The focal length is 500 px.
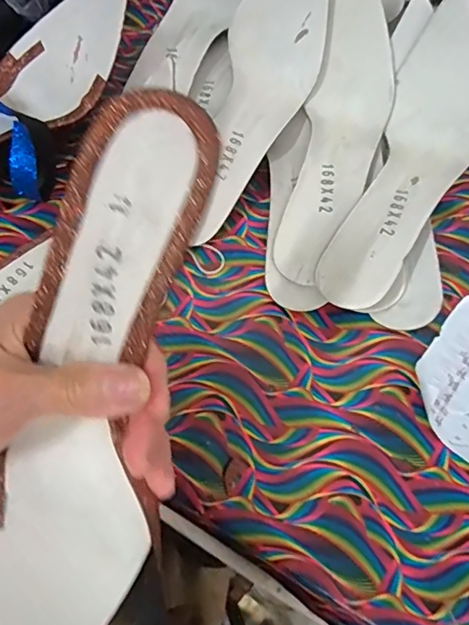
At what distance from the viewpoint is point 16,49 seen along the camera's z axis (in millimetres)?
410

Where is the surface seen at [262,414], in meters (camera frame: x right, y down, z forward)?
(0.019, 0.069, 0.344)

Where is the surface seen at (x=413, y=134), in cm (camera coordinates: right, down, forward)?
(14.6, -14.5, 39.9)

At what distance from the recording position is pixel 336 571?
1.019 ft

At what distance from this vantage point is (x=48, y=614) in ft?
0.713

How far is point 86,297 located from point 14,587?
129 mm

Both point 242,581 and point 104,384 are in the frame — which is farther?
point 242,581

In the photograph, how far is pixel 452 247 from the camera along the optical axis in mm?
394

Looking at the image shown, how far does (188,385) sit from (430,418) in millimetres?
165

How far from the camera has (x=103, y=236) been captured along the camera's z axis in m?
0.199

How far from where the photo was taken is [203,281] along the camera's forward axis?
0.383 metres

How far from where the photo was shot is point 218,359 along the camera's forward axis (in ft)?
1.184

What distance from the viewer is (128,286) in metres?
0.201

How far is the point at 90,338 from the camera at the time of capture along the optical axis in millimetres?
212

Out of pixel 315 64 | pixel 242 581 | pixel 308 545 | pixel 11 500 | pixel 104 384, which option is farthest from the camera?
pixel 242 581

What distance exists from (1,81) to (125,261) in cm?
31.4

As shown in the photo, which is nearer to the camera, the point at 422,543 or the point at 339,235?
the point at 422,543

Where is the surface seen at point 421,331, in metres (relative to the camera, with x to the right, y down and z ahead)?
(0.136, 0.013, 0.366)

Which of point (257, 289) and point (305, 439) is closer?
point (305, 439)

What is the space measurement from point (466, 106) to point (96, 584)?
40.2 cm

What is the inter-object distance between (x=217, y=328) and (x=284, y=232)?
88 millimetres

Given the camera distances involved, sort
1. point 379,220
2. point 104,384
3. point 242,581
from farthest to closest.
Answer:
1. point 242,581
2. point 379,220
3. point 104,384

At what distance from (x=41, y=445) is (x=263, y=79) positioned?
323mm
